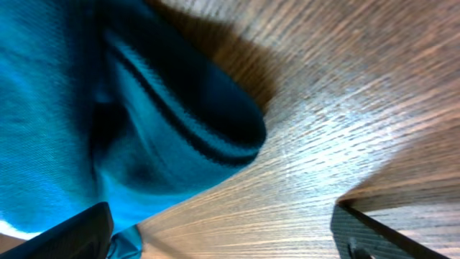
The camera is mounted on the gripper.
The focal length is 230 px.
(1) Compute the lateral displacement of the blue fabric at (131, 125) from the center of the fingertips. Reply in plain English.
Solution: The lateral shift required before the jaws line up with the blue fabric at (131, 125) is 3.4 cm left.
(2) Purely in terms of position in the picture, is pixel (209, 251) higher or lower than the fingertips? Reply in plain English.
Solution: In the picture, pixel (209, 251) appears lower than the fingertips.
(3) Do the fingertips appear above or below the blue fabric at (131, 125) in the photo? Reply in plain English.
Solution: The fingertips appear below the blue fabric at (131, 125) in the photo.
